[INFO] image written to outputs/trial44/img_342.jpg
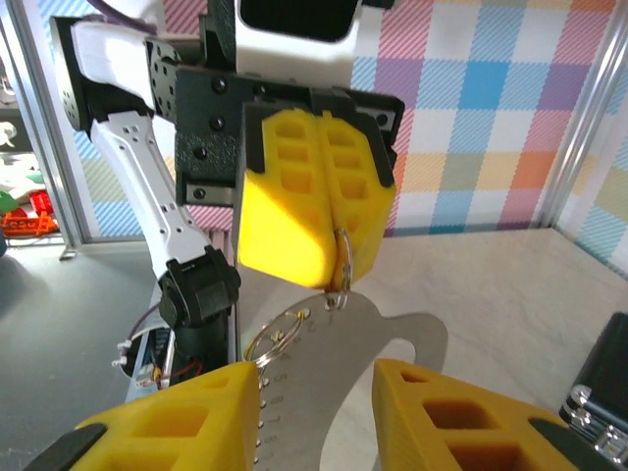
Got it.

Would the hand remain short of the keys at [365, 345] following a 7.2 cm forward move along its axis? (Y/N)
N

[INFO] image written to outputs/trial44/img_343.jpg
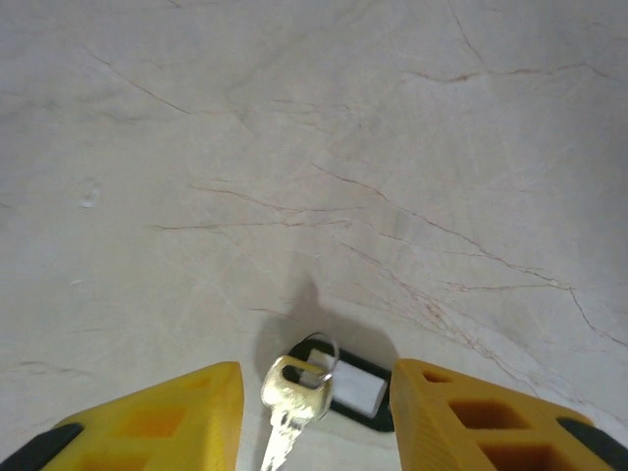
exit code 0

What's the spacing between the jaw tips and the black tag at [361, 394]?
Around 5.5 cm

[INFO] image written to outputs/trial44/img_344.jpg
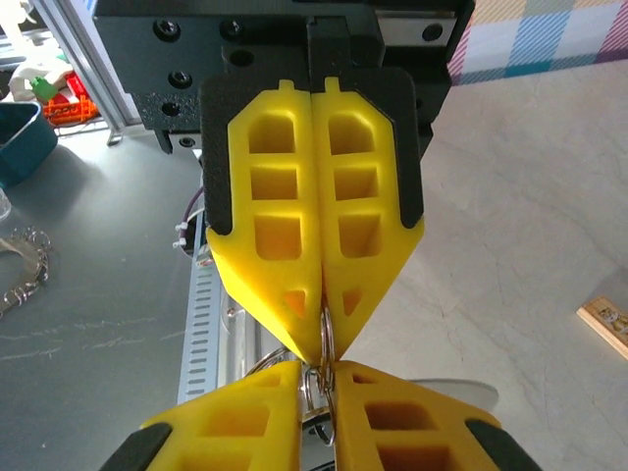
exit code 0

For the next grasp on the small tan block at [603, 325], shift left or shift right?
Right

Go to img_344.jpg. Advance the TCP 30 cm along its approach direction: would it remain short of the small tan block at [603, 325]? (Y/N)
N

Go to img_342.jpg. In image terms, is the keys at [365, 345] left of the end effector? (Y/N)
N

